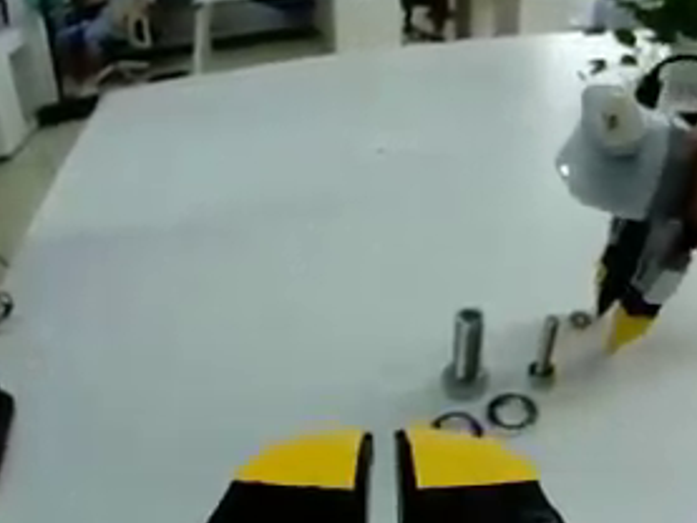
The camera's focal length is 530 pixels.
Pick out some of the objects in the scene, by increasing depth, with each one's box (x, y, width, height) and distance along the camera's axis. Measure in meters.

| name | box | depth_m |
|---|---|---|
| metal bolt | [443, 307, 43, 88] | 0.351 |
| metal bolt | [528, 314, 33, 66] | 0.353 |

